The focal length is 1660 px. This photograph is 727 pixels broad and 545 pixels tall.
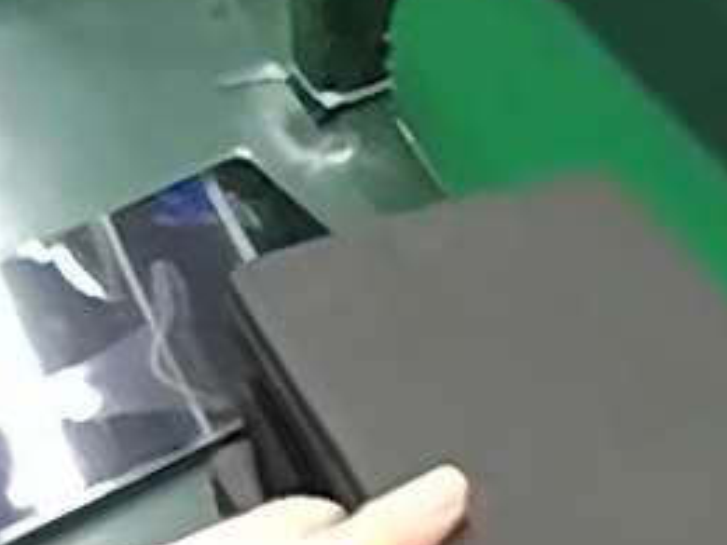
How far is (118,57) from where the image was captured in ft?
3.20

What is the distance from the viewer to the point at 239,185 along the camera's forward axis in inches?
31.98

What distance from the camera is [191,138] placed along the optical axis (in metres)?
0.87

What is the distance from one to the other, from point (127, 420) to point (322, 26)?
237 millimetres

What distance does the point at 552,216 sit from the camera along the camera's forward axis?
594mm

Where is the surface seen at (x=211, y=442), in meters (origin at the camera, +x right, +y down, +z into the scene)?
(-0.063, 0.070, 0.680)

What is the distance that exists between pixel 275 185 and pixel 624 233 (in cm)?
26.6

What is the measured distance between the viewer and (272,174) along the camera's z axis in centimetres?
85.6

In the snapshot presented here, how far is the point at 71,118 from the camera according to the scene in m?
0.91

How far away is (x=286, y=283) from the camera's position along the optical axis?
1.931 ft

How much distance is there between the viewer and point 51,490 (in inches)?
26.41

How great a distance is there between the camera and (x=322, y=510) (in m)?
0.51

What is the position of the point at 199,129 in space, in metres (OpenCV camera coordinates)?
(-0.087, -0.075, 0.874)

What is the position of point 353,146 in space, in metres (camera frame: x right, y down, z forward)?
(-0.005, -0.064, 0.849)

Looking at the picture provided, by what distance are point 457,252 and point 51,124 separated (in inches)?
14.94
